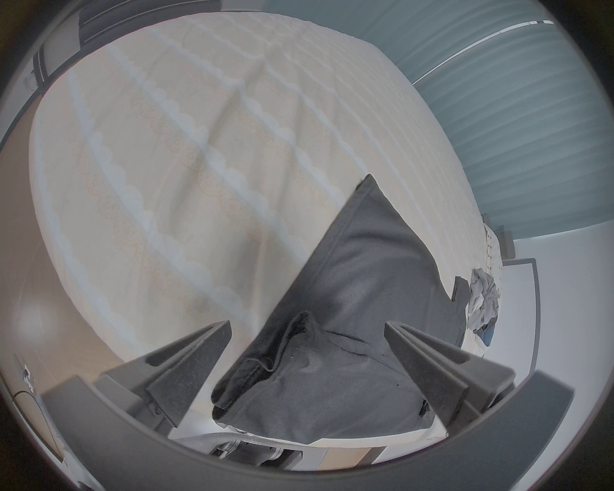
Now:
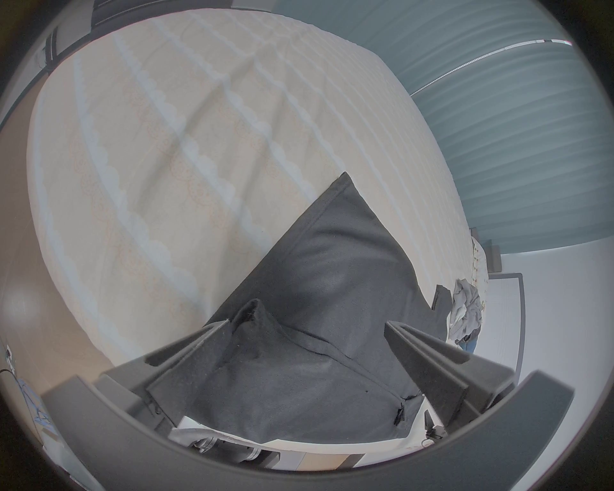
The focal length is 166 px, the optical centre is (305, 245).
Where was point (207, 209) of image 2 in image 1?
[243, 224]
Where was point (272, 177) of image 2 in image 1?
[302, 186]
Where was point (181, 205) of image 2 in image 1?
[215, 222]
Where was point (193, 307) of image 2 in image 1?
[238, 324]
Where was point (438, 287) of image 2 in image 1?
[457, 278]
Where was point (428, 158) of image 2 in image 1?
[437, 148]
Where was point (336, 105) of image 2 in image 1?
[349, 104]
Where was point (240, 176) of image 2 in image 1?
[271, 187]
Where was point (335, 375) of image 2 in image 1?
[371, 372]
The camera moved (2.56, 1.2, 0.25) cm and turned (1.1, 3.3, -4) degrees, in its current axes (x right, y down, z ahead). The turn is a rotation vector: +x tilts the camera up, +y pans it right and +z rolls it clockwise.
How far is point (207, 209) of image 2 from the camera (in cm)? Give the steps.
Match in image 1: (243, 224)
Lens distortion: too large to triangulate
Depth ~ 12.7 cm
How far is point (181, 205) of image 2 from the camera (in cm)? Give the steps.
Match in image 1: (215, 222)
Lens distortion: too large to triangulate
Depth ~ 11.6 cm
